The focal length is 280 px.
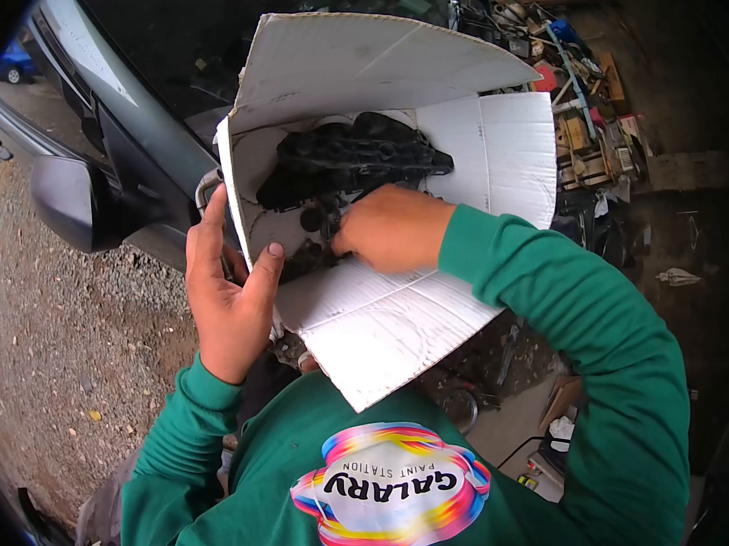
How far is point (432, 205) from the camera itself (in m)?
0.26

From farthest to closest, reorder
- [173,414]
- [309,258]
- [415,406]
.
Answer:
[309,258] → [415,406] → [173,414]

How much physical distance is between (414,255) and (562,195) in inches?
96.39

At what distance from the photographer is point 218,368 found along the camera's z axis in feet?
0.70

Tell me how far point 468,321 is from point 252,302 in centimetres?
19.8

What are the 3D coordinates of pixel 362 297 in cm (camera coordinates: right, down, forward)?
(-0.2, 2.8, 31.6)

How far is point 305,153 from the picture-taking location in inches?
11.72

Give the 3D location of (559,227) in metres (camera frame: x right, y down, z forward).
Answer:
(1.511, -0.364, 1.781)

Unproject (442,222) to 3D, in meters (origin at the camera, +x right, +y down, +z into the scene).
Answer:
(0.073, -0.047, 0.254)

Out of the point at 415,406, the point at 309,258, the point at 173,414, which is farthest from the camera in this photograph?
the point at 309,258

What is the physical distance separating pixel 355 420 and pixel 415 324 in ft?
0.43

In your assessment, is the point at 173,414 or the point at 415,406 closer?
the point at 173,414

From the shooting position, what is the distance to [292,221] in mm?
369

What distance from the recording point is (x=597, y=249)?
195.4 cm

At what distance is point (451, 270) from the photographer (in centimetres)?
24.8

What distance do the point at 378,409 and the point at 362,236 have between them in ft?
0.67

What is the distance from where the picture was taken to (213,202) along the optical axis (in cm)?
21.7

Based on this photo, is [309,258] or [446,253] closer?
[446,253]

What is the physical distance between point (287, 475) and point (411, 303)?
22.1cm

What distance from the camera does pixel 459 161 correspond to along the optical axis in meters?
0.40

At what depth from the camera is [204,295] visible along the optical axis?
0.20 metres

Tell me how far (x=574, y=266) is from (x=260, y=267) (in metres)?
0.27
